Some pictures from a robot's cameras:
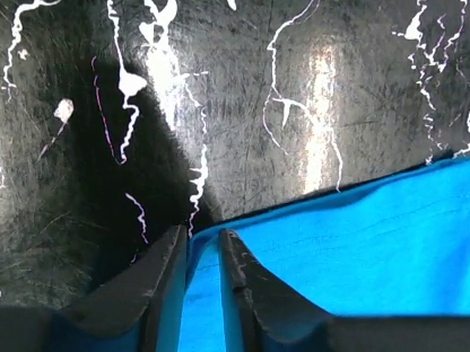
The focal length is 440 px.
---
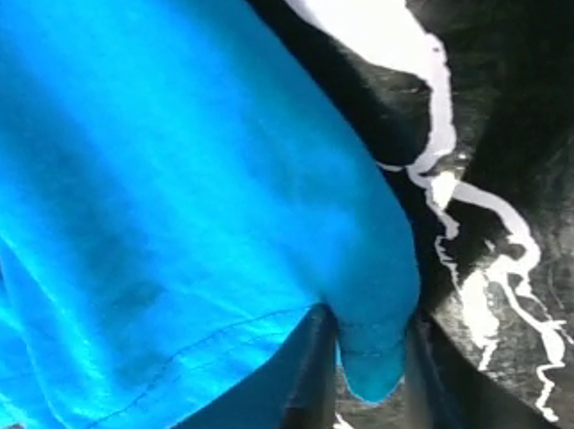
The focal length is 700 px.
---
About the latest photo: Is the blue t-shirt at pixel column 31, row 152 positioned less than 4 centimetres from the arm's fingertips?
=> No.
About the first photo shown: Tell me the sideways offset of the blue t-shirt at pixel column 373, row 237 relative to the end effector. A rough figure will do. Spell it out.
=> Seven centimetres right.
